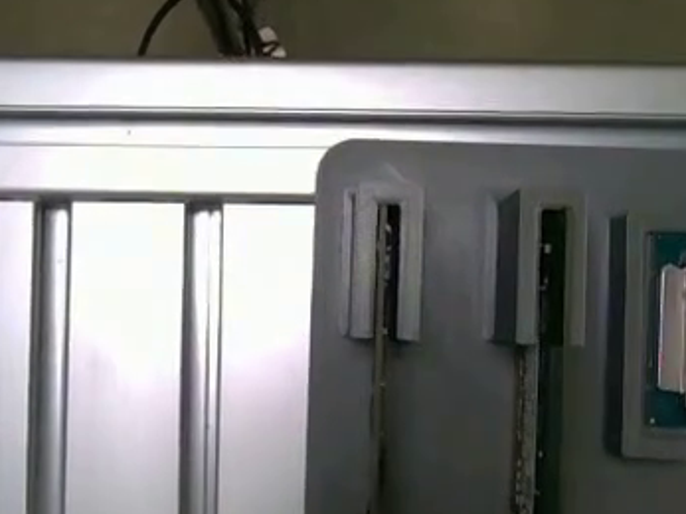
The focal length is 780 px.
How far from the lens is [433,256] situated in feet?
0.637

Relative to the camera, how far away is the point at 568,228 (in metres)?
0.171

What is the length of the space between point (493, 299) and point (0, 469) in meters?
0.133

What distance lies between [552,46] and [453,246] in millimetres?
999

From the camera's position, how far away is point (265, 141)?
8.10 inches

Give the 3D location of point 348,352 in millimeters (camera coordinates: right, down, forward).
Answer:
(1, 24, 192)

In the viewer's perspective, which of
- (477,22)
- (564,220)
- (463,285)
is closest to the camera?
(564,220)

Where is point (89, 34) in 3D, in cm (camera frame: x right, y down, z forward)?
(-35.3, -30.9, 108.2)

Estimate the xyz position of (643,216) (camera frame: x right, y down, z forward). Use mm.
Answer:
(71, -9, 189)

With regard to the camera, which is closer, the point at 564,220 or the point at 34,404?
the point at 564,220

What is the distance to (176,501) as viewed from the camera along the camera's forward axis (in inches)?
7.71

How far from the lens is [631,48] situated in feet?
3.663

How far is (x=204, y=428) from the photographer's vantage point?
0.200 m

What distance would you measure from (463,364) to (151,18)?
1007mm

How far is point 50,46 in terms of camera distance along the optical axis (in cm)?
107.9

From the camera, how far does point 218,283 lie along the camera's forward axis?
0.664 feet

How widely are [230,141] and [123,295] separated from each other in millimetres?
49

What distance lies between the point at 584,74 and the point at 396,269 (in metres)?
0.080

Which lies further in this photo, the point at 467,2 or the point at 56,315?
the point at 467,2

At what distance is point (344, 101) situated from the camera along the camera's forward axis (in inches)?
8.09

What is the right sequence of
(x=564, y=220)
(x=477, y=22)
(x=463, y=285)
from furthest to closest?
(x=477, y=22)
(x=463, y=285)
(x=564, y=220)

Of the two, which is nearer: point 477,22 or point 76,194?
point 76,194

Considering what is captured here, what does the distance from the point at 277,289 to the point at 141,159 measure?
4.9 cm
